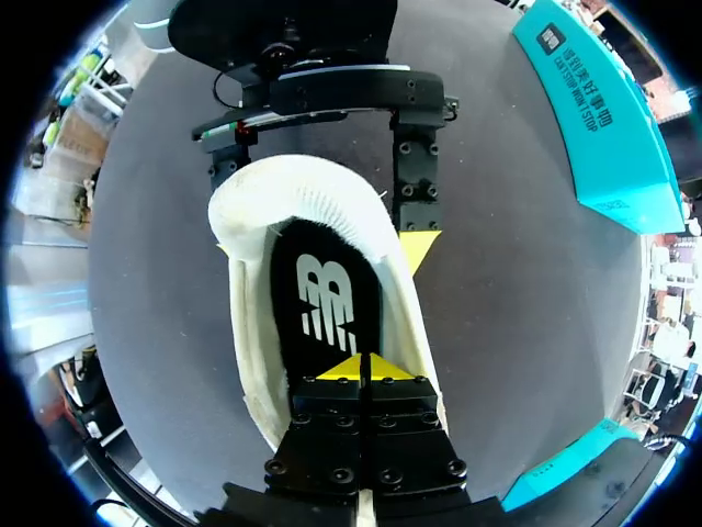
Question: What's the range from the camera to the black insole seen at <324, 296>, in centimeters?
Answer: 11.5 cm

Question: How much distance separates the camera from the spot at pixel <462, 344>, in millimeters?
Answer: 170 mm

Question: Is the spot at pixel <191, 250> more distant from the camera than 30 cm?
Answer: No

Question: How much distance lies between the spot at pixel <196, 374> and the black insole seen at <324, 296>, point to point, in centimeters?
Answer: 16.2 cm

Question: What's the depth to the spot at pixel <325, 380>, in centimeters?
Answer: 8.6 cm

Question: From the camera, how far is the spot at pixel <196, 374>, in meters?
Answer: 0.153 m

